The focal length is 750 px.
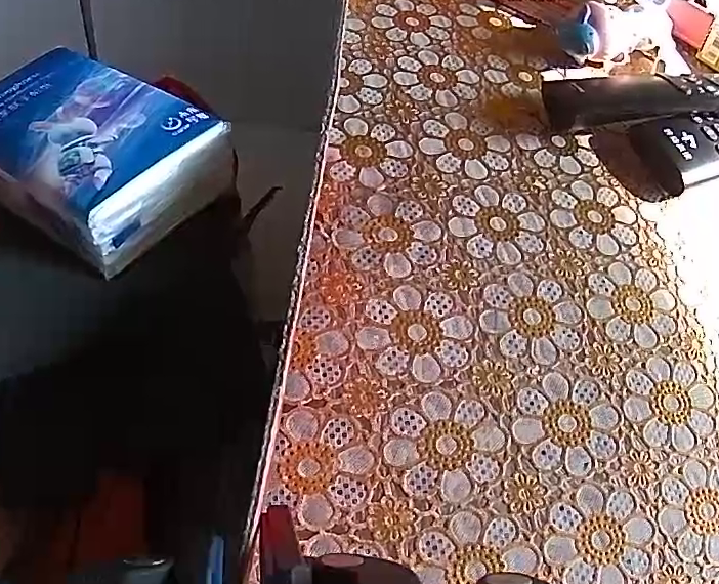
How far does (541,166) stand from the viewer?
34.9 centimetres

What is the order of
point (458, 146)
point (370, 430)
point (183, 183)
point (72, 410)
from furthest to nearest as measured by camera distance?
point (458, 146)
point (370, 430)
point (183, 183)
point (72, 410)

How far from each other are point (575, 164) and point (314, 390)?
172 millimetres

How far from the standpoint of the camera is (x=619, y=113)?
357mm

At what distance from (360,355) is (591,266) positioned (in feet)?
0.370

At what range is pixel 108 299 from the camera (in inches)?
7.52

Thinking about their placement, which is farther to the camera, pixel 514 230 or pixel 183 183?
pixel 514 230

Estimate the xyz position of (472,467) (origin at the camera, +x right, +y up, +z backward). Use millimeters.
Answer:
(41, -61, -266)

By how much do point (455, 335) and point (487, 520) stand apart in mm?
73

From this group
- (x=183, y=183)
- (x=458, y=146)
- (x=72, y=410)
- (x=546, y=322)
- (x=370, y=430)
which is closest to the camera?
(x=72, y=410)

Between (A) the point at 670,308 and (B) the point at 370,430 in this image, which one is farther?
(A) the point at 670,308

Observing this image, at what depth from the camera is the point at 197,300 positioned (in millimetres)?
206

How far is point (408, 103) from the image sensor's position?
1.177 feet

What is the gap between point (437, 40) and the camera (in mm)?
390

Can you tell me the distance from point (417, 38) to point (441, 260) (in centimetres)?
14.2

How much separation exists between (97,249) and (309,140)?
161 mm

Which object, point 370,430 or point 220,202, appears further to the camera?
point 370,430

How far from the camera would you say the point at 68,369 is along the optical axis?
0.179 metres

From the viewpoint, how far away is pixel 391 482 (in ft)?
0.850

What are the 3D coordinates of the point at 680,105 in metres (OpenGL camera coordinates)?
(0.165, 0.095, -0.359)

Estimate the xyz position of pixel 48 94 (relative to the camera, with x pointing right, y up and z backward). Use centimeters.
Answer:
(-8.8, 5.9, -20.5)

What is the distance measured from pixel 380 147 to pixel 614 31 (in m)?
0.153

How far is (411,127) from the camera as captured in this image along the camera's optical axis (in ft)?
1.152
